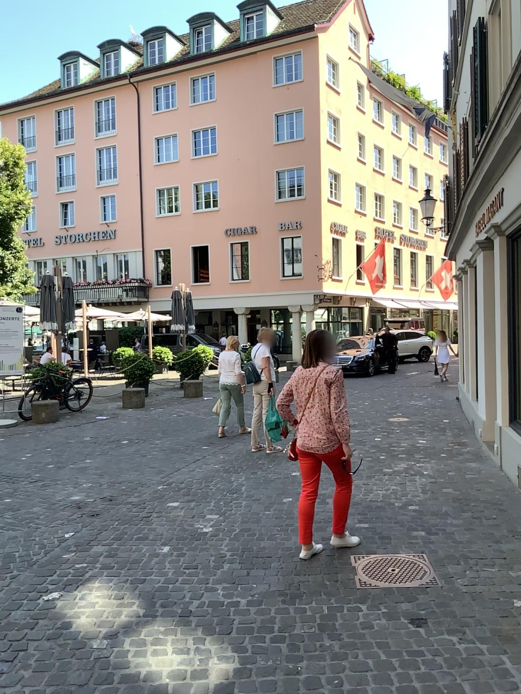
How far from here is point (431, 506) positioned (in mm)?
4938

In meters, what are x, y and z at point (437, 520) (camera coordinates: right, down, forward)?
(1.40, 1.40, 4.62)

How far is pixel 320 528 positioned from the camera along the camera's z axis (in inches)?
179

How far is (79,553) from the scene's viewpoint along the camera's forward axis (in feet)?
13.9

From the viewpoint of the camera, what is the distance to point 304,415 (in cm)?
407

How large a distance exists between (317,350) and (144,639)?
214 centimetres

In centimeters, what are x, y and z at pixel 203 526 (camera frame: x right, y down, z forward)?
(-48, 149, 476)

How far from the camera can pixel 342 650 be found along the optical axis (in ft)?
9.22

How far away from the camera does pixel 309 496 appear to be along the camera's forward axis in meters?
4.15

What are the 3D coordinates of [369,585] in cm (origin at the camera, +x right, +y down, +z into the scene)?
(65, 146, 352)

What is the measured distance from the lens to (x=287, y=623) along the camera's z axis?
3105 millimetres

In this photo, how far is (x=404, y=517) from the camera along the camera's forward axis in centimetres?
471

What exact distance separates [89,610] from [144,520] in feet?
5.18

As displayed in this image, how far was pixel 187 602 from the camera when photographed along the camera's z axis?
135 inches
